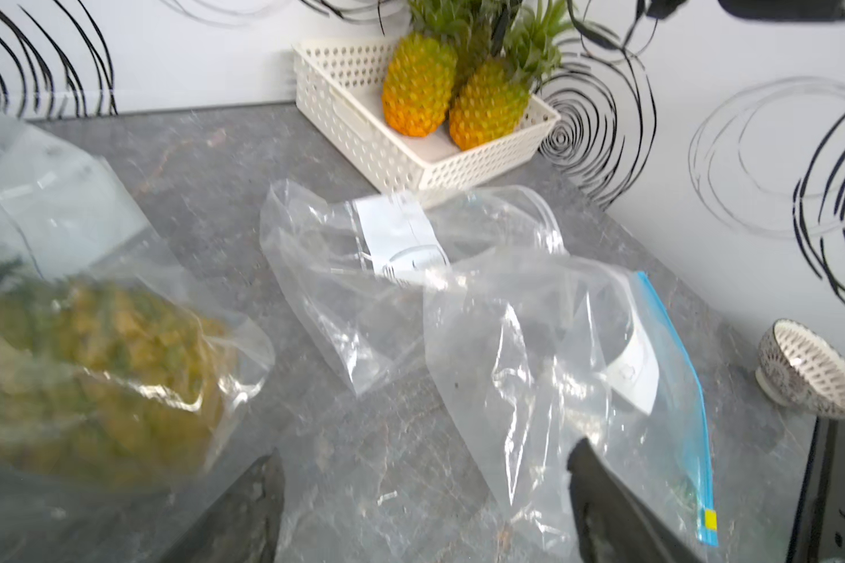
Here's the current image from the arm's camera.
How far would the fingers have to move in a straight line to touch the white basket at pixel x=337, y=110? Tell me briefly.
=> Roughly 440 mm.
